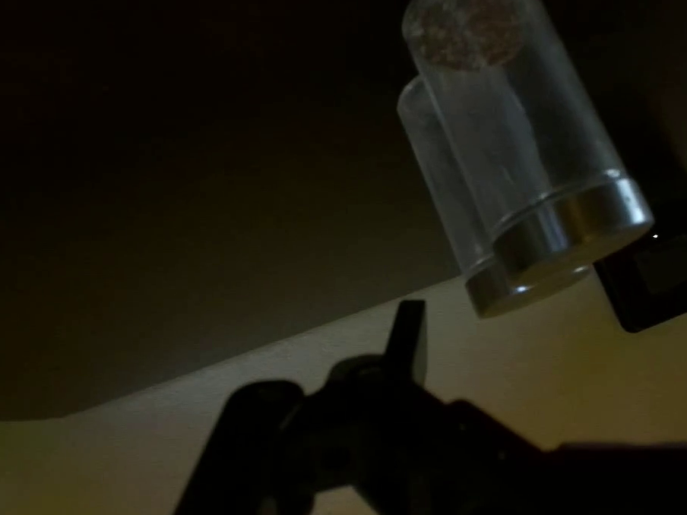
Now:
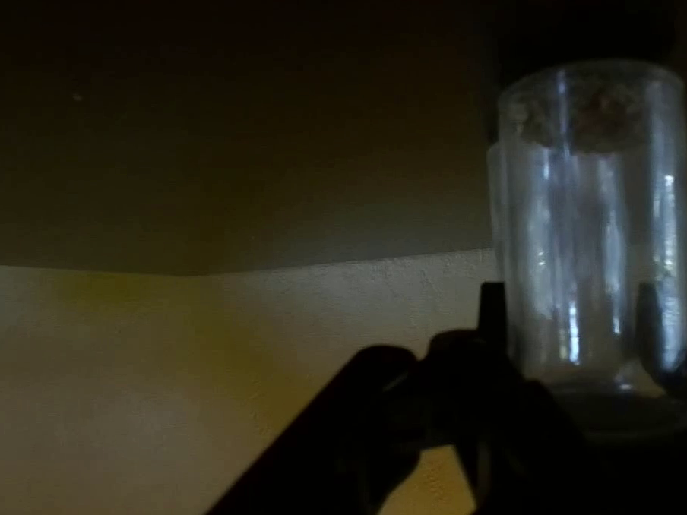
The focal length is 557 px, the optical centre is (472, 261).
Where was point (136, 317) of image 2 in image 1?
out of view
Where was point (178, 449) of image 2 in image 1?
out of view
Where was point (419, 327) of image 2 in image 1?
hidden
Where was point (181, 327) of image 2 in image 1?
[56, 482]
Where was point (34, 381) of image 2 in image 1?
out of view
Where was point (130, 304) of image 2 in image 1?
out of view
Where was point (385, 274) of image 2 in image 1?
[285, 356]
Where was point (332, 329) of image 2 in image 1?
hidden
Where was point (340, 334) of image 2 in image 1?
hidden
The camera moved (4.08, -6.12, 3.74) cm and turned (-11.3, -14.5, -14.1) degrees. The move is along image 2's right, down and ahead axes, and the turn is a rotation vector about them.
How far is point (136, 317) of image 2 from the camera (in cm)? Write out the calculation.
Same point in image 1: out of view, so can't triangulate
Depth by eye: about 60.7 cm
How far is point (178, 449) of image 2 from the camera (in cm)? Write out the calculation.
Same point in image 1: out of view, so can't triangulate
Depth by eye: about 61.5 cm
